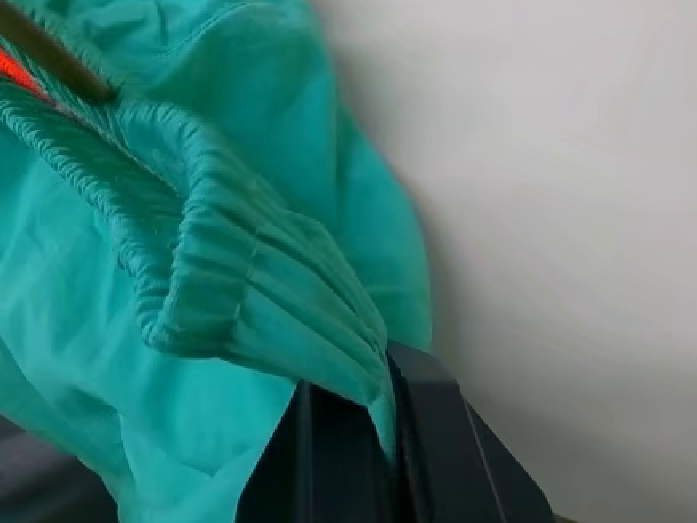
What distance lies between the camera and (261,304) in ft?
0.220

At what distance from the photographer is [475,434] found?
68 mm

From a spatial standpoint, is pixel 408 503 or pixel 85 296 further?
pixel 85 296

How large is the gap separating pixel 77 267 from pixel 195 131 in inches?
3.61

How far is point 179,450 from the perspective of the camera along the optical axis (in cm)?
13.3

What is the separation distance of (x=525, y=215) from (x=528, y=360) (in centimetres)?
3.6

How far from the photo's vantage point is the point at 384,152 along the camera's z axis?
0.180 metres

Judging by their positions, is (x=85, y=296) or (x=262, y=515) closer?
(x=262, y=515)

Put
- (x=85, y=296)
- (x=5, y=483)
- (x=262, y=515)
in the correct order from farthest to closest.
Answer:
(x=5, y=483), (x=85, y=296), (x=262, y=515)

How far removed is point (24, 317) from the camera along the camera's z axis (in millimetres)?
159

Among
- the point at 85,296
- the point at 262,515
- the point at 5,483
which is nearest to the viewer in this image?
the point at 262,515

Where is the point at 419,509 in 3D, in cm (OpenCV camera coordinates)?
(0.7, 2.5, 6.2)

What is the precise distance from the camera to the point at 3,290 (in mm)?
167

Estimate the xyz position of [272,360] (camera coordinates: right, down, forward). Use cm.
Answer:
(-0.8, 1.1, 6.7)

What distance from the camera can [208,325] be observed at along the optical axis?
65 millimetres

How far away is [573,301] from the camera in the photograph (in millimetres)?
154

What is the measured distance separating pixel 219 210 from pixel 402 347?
29 millimetres

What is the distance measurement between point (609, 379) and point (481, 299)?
1.38 inches

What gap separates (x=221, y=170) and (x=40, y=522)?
0.388 meters

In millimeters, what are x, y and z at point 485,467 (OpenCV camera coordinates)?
(14, 21, 65)

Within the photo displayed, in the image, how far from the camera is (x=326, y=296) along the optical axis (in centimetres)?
7.1

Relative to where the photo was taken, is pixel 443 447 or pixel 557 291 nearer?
pixel 443 447
